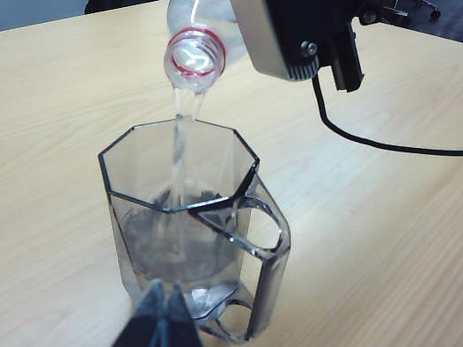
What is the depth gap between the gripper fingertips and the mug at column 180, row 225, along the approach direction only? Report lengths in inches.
Estimated 2.8in.
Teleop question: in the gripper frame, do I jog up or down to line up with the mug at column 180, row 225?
Shift down.
